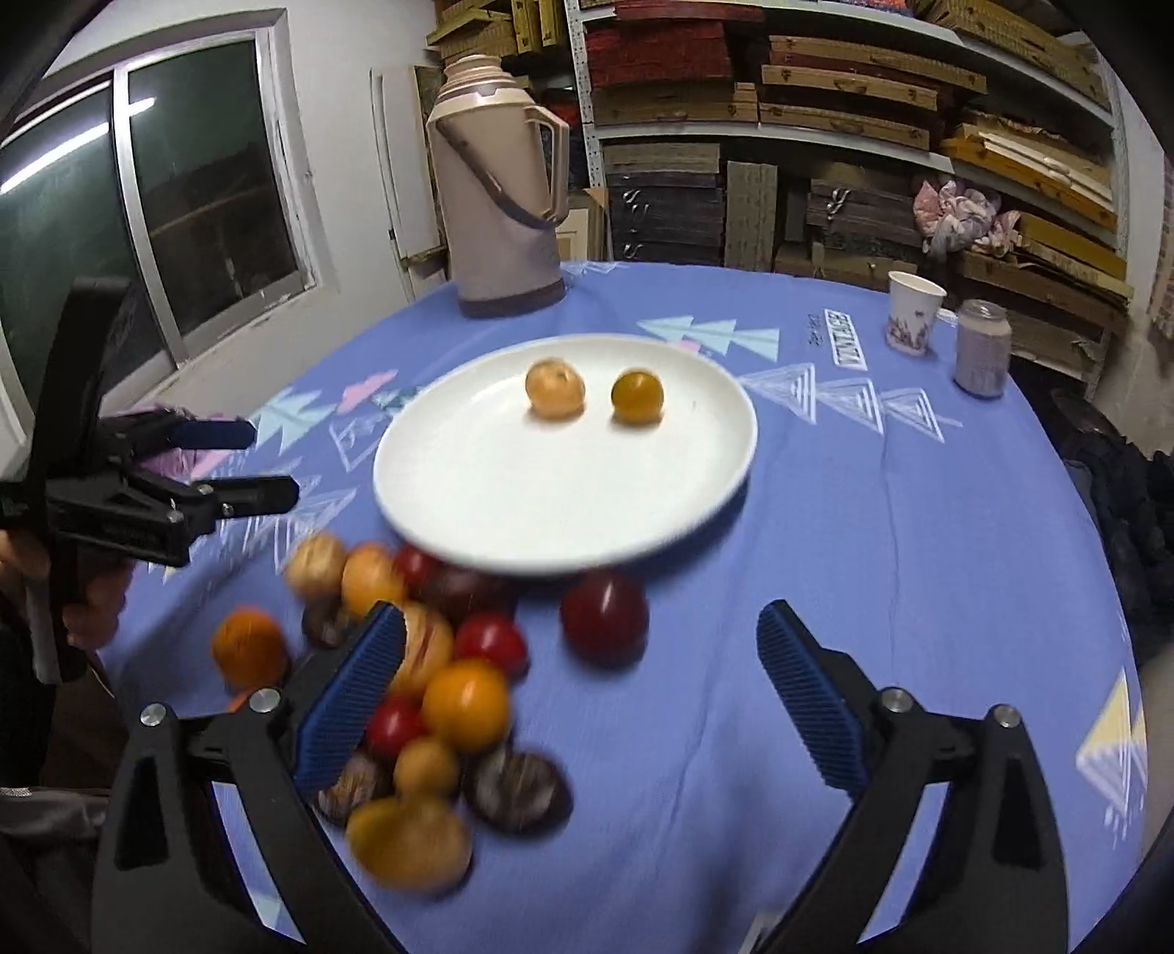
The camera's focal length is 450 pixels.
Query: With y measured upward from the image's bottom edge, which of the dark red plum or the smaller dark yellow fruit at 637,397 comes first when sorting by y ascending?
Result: The dark red plum
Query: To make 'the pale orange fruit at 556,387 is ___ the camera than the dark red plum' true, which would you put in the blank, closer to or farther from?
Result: Farther from
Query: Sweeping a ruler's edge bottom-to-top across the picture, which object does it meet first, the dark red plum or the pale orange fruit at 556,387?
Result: The dark red plum
